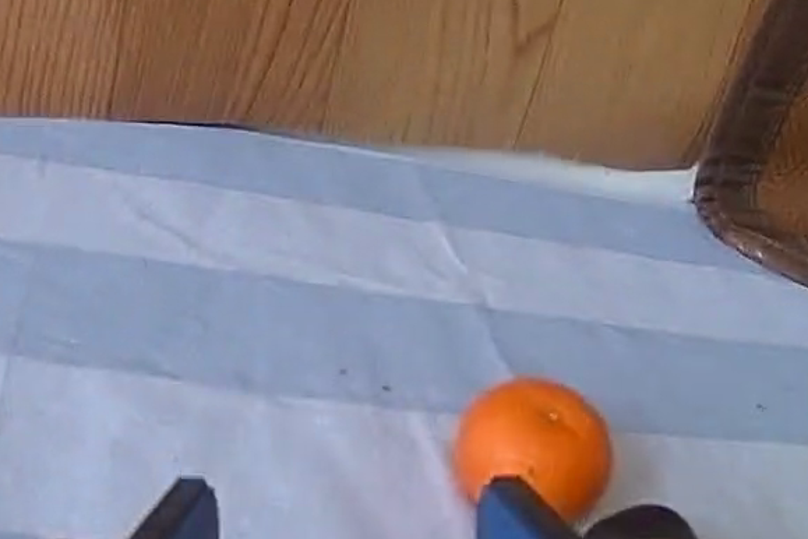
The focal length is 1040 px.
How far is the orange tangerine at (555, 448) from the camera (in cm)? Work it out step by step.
Real size ≈ 3.9 cm
Edges: (455, 431), (613, 459)
Size in the image = √((613 − 455)² + (459 − 431)²) = 160 px
Depth = focal length × real size ÷ size in the image = 1040 × 3.9 ÷ 160 = 25.4 cm
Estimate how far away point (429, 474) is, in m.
0.260
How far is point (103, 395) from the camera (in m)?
0.256
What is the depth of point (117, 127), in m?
0.405
